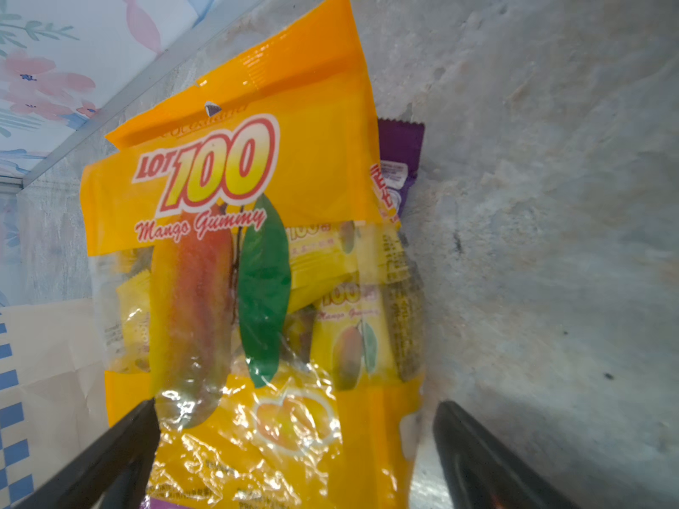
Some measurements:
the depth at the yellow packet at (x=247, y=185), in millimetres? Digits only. 94
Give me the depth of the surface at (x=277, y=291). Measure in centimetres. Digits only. 9.3
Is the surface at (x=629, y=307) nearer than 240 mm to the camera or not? Yes.
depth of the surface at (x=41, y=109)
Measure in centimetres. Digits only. 31.5
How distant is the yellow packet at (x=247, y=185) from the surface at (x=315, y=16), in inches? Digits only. 2.3
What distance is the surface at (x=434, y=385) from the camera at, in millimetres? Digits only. 145
